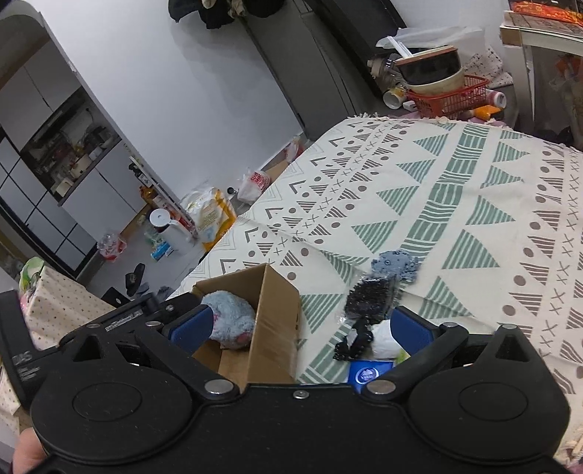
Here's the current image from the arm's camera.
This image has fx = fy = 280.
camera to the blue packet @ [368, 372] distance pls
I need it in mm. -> 265
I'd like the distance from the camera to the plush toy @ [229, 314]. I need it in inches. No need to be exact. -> 15
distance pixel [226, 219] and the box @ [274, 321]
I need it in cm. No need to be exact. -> 113
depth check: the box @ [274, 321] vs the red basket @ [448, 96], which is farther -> red basket
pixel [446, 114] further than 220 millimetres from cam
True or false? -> True
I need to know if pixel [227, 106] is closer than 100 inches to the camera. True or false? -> True
